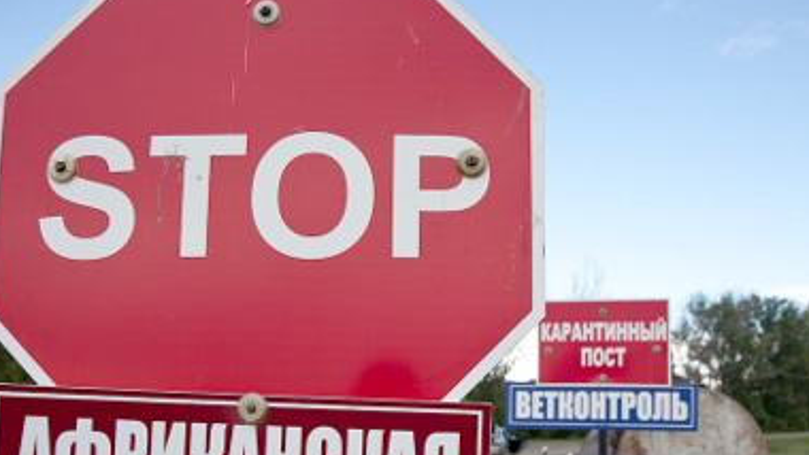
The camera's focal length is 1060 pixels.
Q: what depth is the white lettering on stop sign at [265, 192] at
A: 133.6 centimeters
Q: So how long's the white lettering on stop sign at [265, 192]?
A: 56.8 centimeters
